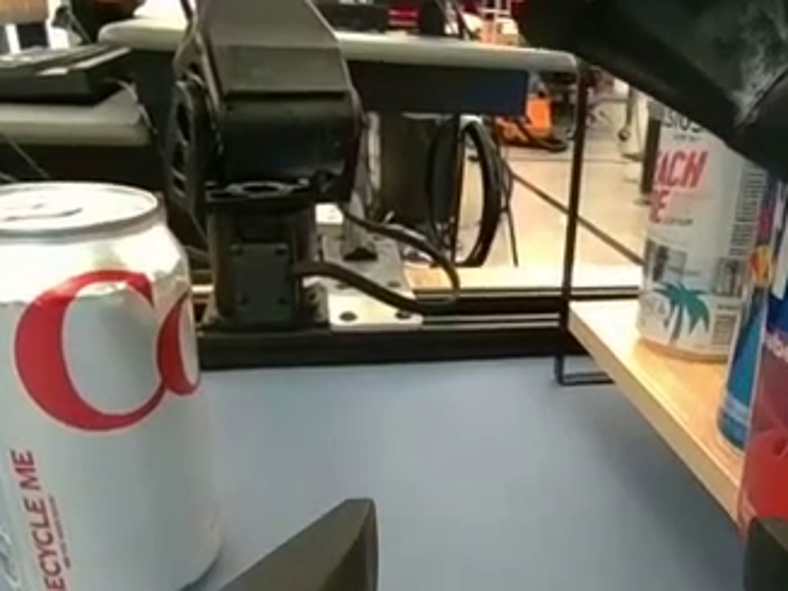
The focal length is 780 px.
Question: If the shelf board at (695, 423) slid sideways at a constant speed, which way, left or right, would get it out of the photo sooner? Return JSON.
Answer: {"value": "right"}

Question: Panning which way, right or left, would be sensible if you want the shelf board at (695, 423) centred in the shot? Return JSON.
Answer: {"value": "right"}

